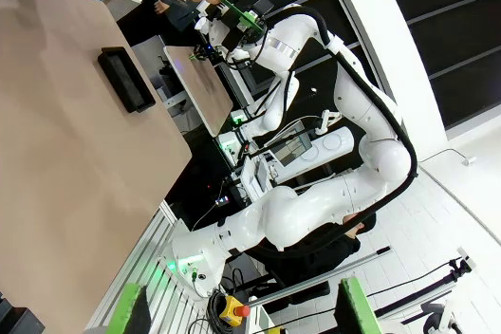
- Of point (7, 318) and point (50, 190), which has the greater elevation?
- point (7, 318)
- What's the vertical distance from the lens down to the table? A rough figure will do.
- 36 centimetres
